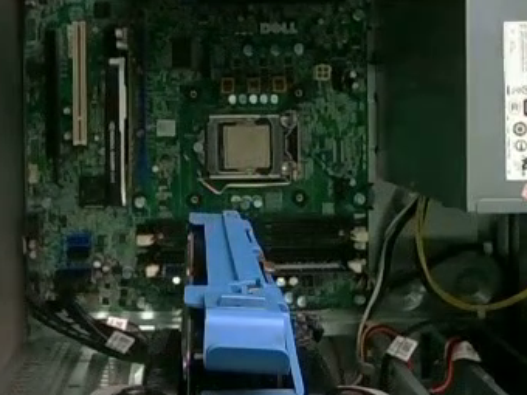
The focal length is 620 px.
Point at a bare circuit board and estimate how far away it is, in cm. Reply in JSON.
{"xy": [174, 104], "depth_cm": 43.7}
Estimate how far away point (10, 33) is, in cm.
38.2
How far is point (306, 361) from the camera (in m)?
0.14
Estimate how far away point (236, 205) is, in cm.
43.8
